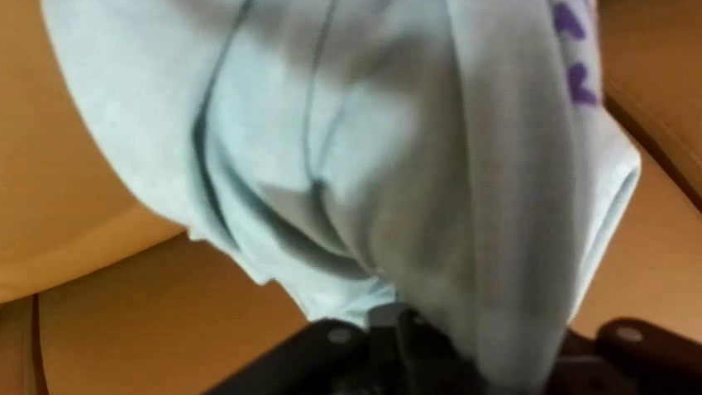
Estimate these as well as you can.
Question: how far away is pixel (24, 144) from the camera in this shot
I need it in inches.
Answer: 15.8 in

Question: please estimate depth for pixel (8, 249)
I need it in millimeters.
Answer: 471 mm

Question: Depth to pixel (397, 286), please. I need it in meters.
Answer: 0.123 m

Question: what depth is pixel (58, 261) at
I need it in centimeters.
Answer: 51.1 cm

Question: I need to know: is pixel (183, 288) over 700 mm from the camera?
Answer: no

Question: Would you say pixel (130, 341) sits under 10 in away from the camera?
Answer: no

